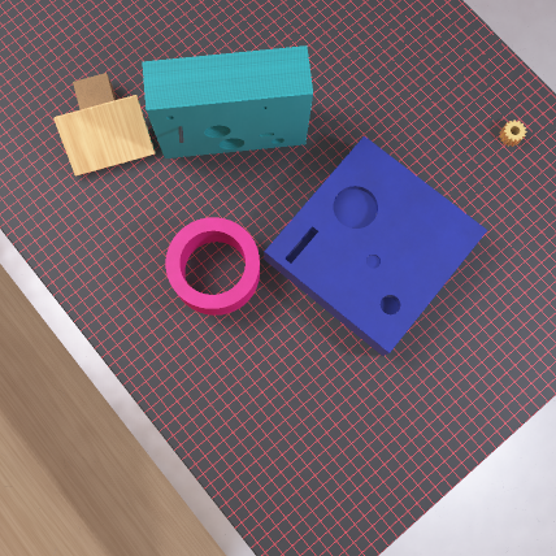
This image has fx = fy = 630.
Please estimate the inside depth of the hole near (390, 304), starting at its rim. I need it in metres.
0.015
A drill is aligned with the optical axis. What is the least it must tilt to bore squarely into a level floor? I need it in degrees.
12
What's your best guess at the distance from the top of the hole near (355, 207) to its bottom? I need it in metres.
0.010
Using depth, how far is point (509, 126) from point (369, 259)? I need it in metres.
0.256
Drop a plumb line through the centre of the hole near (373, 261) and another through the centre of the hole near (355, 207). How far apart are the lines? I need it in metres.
0.069
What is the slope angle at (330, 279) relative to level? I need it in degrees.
0
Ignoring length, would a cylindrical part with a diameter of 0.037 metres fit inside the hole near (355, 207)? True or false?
True
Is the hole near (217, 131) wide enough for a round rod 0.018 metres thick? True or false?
True
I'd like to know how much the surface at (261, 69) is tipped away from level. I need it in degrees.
0
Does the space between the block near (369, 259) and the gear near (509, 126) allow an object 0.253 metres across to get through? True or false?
False
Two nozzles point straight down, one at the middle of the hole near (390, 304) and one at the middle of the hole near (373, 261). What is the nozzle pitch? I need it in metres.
0.054
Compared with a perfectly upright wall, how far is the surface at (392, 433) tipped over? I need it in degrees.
90
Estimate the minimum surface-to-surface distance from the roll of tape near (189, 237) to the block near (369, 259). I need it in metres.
0.007
